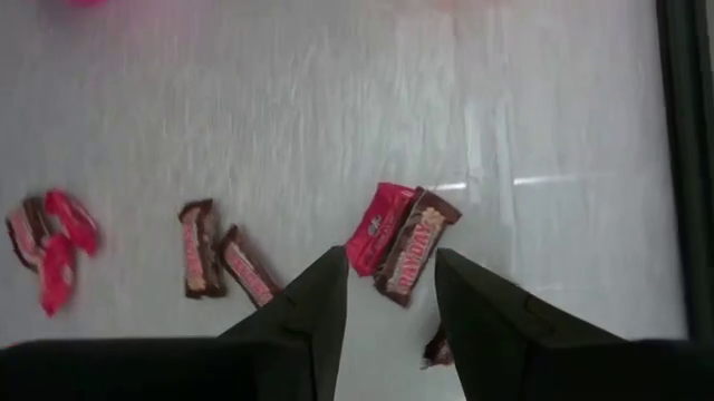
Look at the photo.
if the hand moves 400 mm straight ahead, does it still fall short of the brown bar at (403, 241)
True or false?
false

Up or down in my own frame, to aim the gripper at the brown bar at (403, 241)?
down

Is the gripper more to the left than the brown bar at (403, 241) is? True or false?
true

